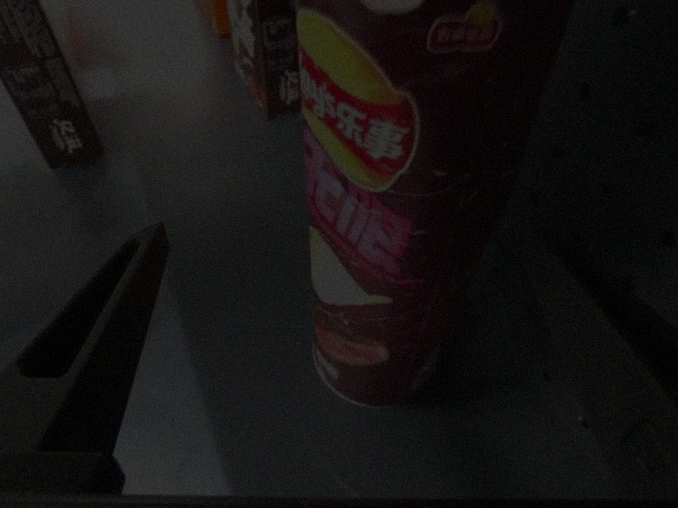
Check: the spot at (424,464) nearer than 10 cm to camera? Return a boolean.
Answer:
False
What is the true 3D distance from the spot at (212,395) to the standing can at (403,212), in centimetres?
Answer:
16.6
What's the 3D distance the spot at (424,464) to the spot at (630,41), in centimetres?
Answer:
19.1
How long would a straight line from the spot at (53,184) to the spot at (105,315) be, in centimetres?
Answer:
31.3
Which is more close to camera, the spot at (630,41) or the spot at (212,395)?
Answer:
spot at (630,41)
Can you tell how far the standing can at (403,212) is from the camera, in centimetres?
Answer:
12.9
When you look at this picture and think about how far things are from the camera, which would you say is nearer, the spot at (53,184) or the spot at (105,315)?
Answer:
spot at (105,315)
